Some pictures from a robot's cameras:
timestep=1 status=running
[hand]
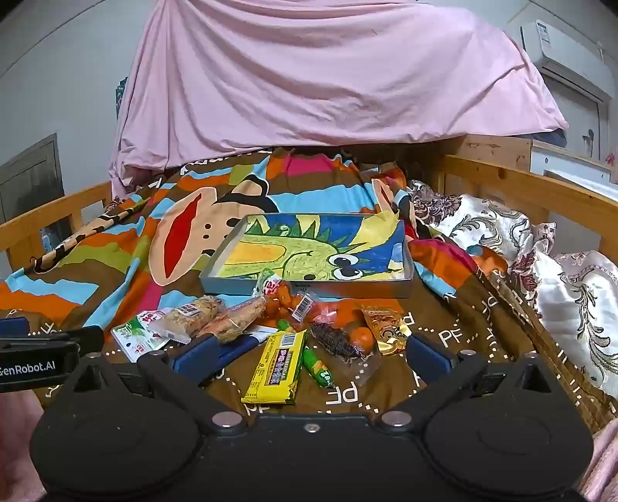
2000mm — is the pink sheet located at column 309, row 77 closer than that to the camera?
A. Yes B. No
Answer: A
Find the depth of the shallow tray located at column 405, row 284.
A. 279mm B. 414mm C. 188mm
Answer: B
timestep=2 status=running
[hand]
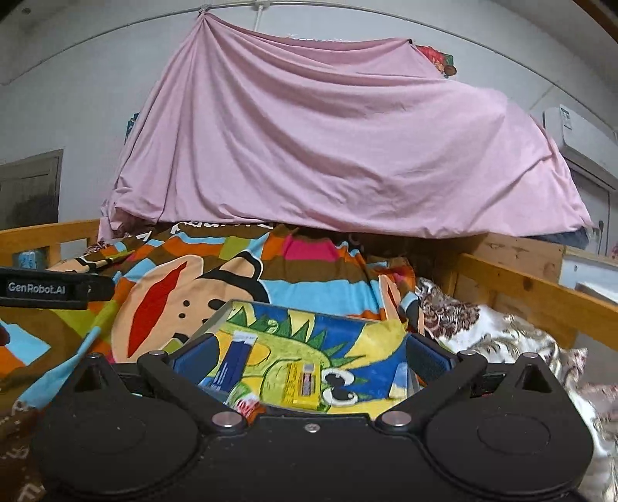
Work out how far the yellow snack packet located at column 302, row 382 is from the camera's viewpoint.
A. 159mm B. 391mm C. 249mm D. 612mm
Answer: B
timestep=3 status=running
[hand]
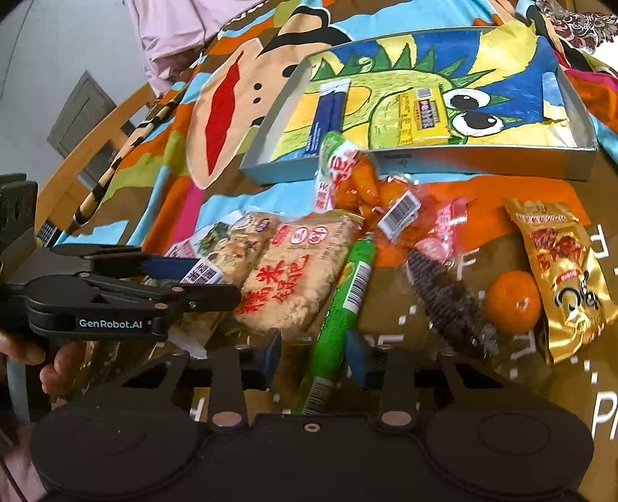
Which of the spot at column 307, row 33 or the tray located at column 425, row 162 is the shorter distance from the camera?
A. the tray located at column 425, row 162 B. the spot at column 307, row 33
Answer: A
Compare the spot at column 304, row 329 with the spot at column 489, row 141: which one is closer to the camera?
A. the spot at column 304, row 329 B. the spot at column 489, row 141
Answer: A
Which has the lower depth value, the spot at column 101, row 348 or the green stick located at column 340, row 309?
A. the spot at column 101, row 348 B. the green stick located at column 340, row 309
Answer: B
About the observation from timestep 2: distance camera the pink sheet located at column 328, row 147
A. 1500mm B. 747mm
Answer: B
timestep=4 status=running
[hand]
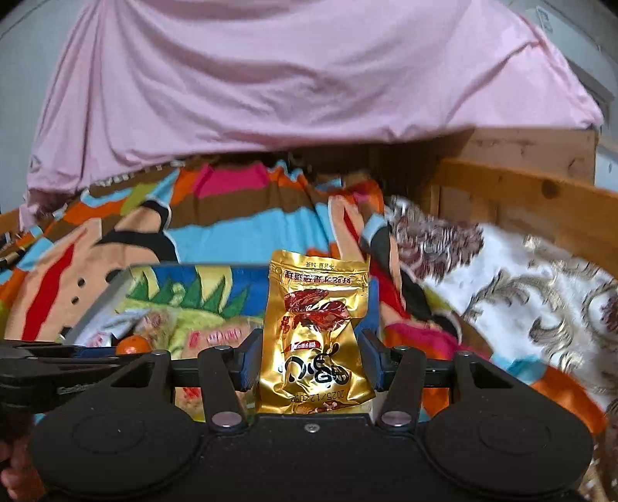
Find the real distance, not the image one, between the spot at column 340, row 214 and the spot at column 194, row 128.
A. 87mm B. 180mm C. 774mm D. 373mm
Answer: D
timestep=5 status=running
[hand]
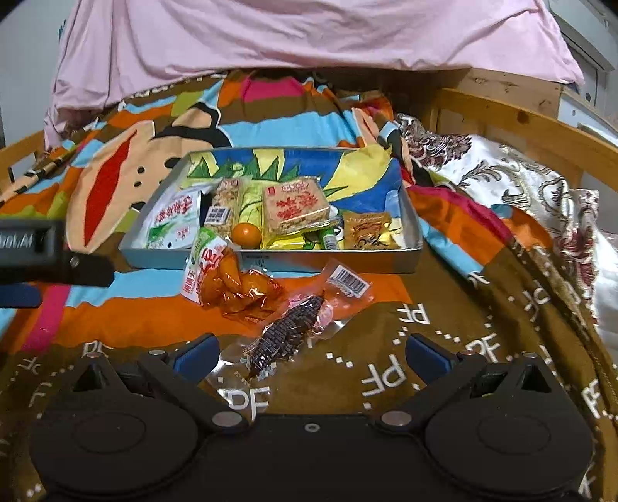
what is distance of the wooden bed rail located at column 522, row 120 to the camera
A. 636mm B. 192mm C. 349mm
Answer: C
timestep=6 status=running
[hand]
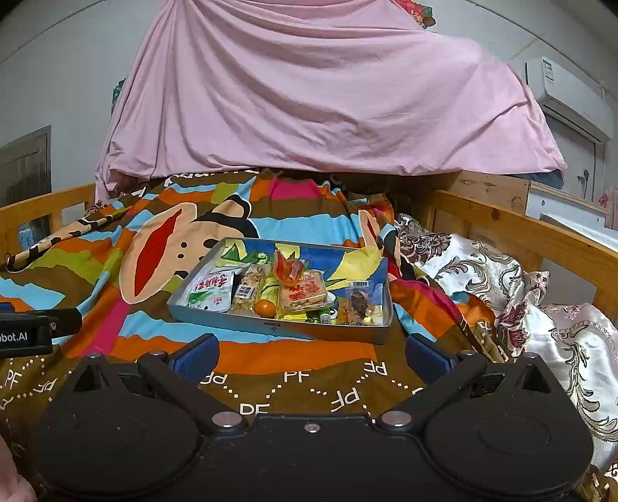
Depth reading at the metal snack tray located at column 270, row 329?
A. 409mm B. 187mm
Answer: A
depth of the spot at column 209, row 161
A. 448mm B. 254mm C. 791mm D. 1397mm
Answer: C
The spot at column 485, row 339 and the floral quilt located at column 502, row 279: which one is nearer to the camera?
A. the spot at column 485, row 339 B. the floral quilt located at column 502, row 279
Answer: A
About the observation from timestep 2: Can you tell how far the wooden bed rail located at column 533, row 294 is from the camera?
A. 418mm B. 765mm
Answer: A
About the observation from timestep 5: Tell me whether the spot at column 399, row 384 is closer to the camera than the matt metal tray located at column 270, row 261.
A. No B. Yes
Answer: B
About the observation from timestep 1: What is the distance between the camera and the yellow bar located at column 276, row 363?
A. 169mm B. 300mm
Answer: B
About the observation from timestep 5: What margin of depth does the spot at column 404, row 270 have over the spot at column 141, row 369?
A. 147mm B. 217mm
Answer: B
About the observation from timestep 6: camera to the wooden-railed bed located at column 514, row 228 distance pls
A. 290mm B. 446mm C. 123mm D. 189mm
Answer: B
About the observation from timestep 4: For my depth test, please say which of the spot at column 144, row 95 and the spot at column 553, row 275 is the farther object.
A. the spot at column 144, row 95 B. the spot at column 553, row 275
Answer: A
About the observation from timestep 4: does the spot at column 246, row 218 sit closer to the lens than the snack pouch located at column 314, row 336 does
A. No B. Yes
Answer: A
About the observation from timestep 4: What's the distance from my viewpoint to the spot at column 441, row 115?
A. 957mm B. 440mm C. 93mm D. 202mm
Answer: B
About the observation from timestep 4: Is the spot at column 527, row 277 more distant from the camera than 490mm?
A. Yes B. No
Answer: B
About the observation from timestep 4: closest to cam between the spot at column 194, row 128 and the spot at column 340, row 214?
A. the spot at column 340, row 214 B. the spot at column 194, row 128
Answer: A
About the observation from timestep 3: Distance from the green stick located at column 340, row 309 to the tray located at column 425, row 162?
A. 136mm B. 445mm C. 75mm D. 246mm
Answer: A
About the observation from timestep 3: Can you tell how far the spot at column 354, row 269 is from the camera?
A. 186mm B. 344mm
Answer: A
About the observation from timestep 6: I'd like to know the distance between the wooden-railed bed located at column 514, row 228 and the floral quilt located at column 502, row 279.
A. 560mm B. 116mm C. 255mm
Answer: B
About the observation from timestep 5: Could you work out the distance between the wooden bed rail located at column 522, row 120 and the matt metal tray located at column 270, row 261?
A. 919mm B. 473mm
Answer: B
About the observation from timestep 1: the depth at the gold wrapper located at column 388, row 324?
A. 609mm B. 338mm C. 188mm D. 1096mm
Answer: B
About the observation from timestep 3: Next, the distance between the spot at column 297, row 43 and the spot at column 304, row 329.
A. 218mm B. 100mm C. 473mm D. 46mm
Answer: C
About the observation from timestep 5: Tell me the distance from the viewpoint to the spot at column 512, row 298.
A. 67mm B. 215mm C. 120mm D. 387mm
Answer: B
